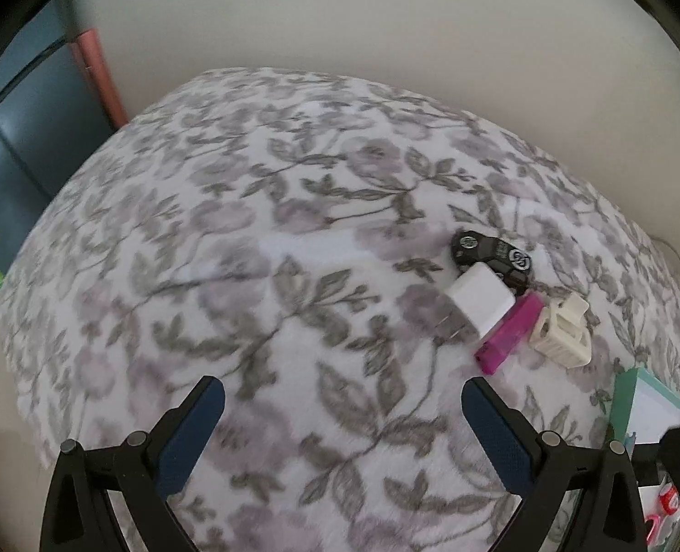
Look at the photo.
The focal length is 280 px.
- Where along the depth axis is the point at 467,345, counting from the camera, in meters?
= 0.18
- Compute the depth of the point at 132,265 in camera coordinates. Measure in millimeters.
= 220
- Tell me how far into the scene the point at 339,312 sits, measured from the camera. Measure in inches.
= 8
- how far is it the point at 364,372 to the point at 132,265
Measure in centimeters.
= 24
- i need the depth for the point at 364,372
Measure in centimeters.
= 17
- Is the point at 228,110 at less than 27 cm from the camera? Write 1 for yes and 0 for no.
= 0
